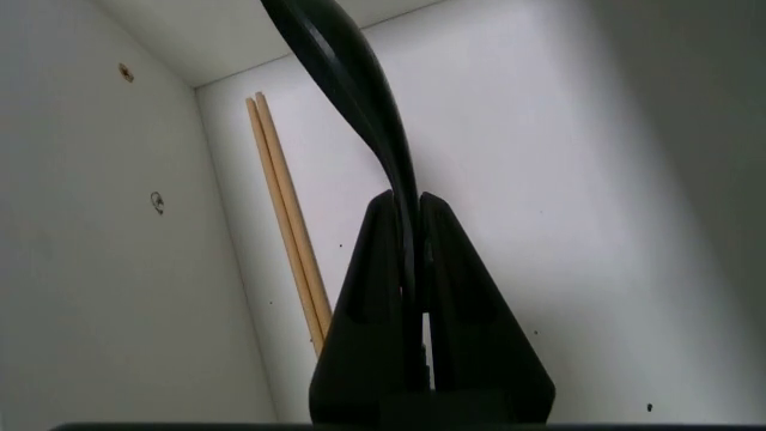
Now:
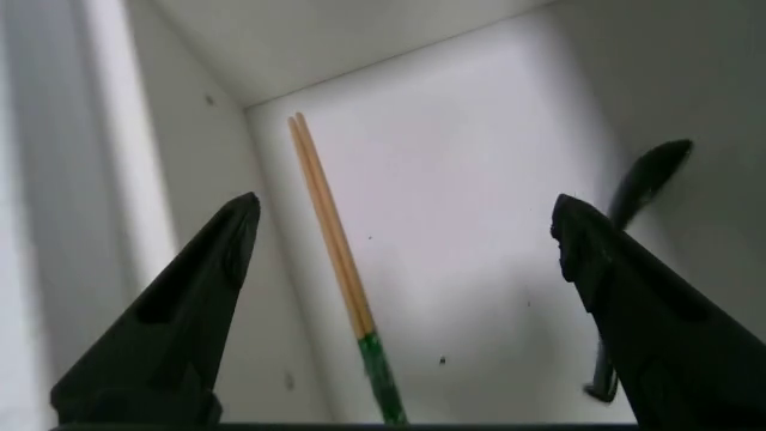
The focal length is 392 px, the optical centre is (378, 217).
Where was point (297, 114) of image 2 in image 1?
[257, 94]
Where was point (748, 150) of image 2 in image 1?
out of view
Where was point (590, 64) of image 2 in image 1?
[619, 32]
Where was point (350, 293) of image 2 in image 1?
[314, 315]
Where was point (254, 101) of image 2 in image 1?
[207, 78]
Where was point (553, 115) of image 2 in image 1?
[570, 97]
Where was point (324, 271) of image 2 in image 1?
[285, 286]
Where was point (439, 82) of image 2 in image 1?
[430, 55]
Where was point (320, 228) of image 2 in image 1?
[280, 233]
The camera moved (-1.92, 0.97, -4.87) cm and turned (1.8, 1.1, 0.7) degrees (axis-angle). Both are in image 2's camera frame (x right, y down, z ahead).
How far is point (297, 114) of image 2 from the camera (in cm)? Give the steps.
In image 1: (257, 94)
Lens distortion: small
Without the rotation = (257, 94) rotated by (-1.8, -1.1, -0.7) degrees = (248, 108)
Disparity in x = 248 - 297 = -49 px
Pixels from centre = 248 - 378 = -130 px
Depth = (focal length · move right - pixels from centre · move ahead) / disparity = (392 · (-1.92) - (-130) · (-4.87)) / (-49) = (-752.64 - 633.1) / (-49) = -1385.74 / (-49) = 28.3 cm
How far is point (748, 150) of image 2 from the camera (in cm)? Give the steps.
In image 1: out of view, so can't triangulate
Depth by eye ≈ 24.2 cm
